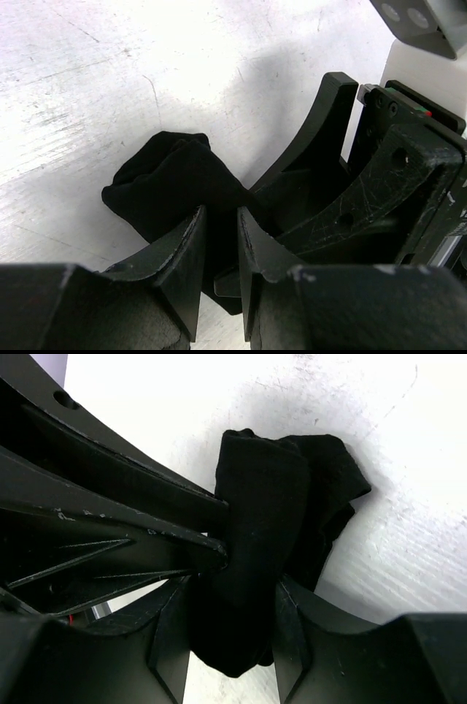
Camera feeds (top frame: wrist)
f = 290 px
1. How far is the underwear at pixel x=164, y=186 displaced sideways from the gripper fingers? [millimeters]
left by 29 mm
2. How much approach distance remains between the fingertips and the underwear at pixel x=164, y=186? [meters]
about 0.007 m
